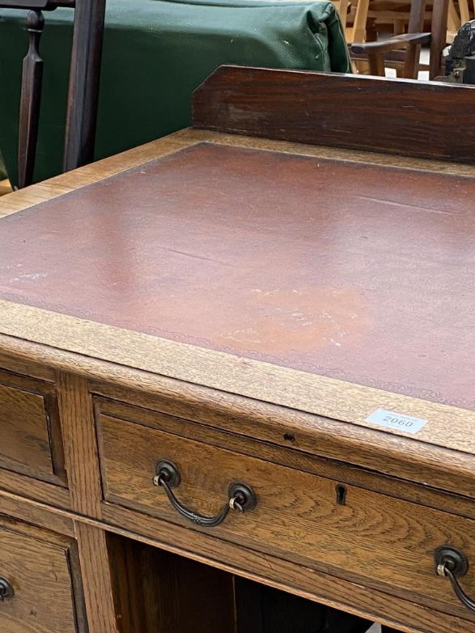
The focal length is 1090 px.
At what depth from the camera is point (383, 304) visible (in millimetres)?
956

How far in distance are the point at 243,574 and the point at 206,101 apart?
77 centimetres

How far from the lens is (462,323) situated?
0.91m

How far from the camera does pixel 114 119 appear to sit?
5.59ft

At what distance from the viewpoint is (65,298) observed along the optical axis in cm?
100

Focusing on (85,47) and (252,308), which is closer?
(252,308)

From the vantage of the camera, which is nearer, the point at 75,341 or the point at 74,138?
the point at 75,341

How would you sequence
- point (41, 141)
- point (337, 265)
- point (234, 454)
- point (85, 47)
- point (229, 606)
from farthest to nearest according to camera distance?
1. point (41, 141)
2. point (85, 47)
3. point (229, 606)
4. point (337, 265)
5. point (234, 454)

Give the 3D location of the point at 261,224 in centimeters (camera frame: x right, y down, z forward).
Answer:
(3, -9, 117)

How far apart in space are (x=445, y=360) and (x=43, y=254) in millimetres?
457

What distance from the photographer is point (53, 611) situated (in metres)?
1.10

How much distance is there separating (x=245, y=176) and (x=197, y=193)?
80 mm

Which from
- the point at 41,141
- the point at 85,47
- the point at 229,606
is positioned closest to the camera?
the point at 229,606

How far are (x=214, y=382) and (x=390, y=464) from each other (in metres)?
0.15

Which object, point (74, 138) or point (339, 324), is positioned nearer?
point (339, 324)

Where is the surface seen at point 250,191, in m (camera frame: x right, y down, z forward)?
(0.02, -0.14, 1.27)

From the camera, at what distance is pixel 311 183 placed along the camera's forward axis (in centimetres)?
129

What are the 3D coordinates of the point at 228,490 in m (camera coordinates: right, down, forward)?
(-0.01, 0.14, 0.89)

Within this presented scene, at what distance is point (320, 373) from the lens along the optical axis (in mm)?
832

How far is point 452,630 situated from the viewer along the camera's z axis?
812mm

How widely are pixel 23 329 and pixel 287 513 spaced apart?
0.90 ft

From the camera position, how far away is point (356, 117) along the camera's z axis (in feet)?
4.50

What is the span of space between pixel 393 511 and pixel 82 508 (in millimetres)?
340
